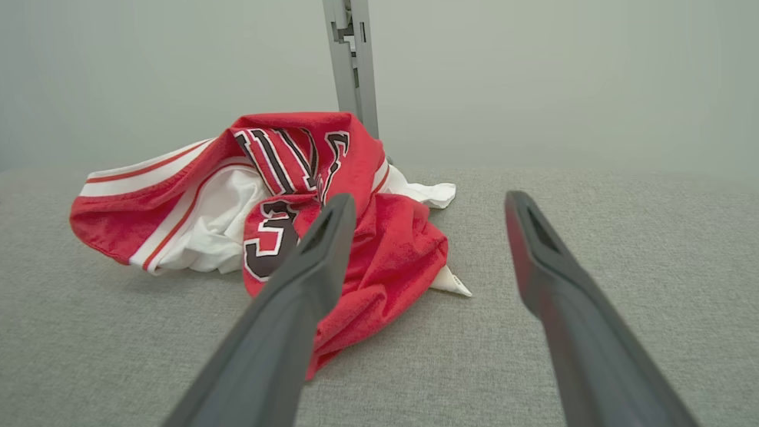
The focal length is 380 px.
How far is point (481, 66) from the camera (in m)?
0.70
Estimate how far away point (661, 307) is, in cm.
26.0
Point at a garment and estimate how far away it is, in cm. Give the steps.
Position in the image: (209, 207)
Endpoints: (247, 288), (351, 115)
Apparent span = sqrt((351 - 247)**2 + (288 - 115)**2) = 202 px
Real span ~ 14.0 cm
Distance from the camera = focal length * real span / apparent span = 380 * 14.0 / 202 = 26.3 cm
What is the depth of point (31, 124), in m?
0.85
